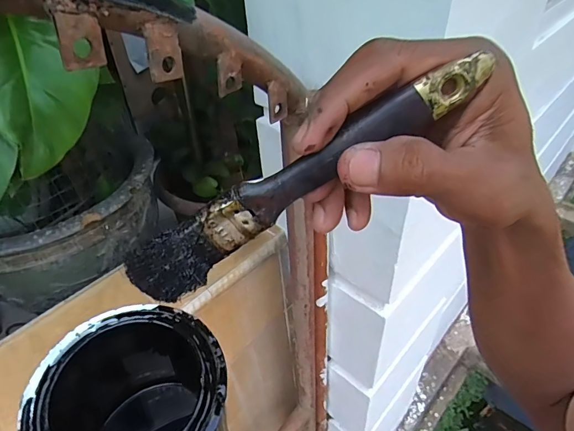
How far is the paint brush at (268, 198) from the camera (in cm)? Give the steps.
Edges: (137, 287), (495, 62)
True size across the view ≈ 17.6 cm
Size in the image = √((495 − 137)² + (287 − 62)²) = 423 px
Focal length ≈ 390 px
Distance from the camera = focal length × true size / size in the image = 390 × 17.6 / 423 = 16.2 cm
